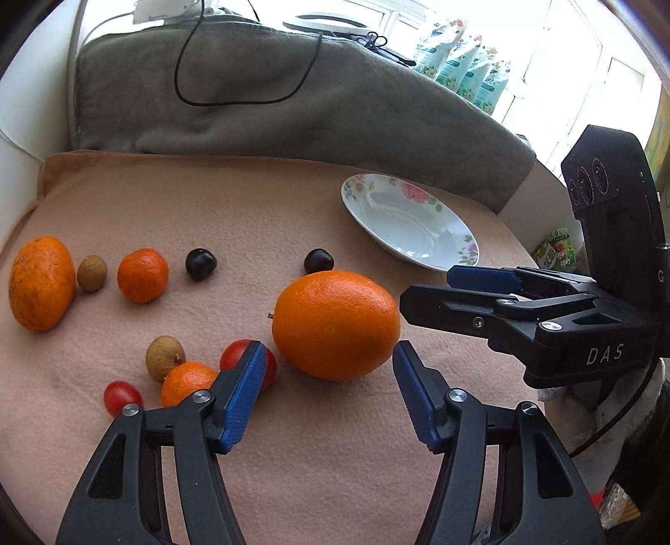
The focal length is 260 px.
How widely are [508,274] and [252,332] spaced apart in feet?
0.600

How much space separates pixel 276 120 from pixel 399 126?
171 millimetres

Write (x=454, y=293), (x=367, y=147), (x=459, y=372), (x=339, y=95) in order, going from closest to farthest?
(x=454, y=293) < (x=459, y=372) < (x=339, y=95) < (x=367, y=147)

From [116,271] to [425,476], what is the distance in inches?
10.75

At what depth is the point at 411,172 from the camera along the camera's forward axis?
0.387 metres

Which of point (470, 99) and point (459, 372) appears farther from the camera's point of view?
point (470, 99)

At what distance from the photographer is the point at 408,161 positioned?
0.368 meters

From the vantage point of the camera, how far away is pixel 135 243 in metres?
0.180

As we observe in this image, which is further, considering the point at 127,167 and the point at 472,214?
the point at 472,214

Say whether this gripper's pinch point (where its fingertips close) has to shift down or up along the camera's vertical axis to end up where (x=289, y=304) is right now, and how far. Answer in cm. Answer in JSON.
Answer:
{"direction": "up", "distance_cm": 2.2}

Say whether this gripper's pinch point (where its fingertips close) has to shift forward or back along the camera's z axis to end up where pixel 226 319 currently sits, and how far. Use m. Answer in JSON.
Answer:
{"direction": "forward", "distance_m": 0.037}

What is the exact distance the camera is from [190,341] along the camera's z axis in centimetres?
14.7

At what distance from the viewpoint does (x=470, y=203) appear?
0.448 metres

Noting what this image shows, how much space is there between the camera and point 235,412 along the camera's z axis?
0.075 metres

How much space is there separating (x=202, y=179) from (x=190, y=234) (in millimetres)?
97

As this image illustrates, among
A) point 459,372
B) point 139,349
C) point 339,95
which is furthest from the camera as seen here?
point 339,95

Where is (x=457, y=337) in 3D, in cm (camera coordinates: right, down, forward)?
(11.5, 5.3, 21.0)

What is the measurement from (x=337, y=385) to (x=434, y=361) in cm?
8.4

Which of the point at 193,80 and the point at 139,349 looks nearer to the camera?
the point at 139,349

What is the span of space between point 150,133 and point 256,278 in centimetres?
27.0

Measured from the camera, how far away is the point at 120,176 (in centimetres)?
22.5

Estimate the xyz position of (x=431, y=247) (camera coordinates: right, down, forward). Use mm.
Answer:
(123, -38, 296)

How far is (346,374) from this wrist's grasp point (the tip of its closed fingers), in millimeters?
19

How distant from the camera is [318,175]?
1.074 feet

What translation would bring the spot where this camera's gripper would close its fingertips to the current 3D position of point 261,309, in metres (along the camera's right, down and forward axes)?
(-0.049, -0.013, 0.051)

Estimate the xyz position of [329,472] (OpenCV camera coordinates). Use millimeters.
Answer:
(-1, 108, 115)

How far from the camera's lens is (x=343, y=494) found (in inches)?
4.19
